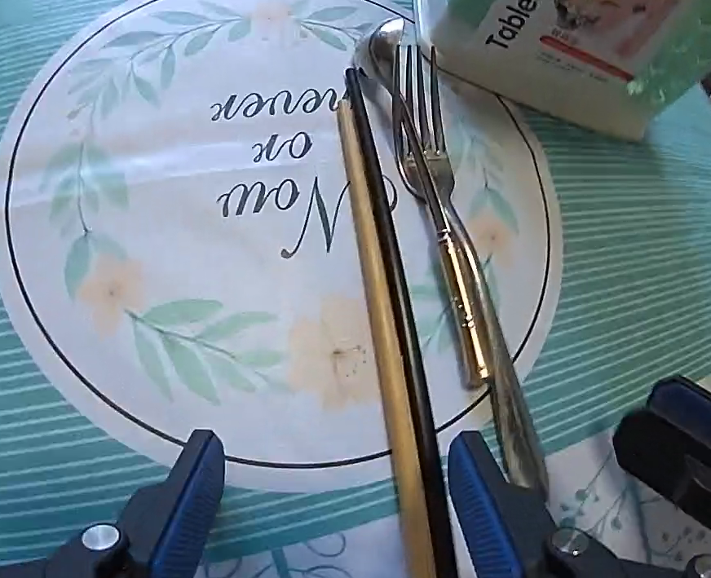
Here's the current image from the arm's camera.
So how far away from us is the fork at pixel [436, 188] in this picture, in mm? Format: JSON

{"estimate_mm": 160}

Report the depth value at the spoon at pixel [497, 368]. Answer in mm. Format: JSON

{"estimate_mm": 149}

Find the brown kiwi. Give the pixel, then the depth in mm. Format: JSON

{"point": null, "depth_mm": null}

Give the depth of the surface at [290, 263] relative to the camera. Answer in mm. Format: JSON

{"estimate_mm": 146}

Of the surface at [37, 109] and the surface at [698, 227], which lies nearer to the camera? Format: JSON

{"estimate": "surface at [37, 109]"}

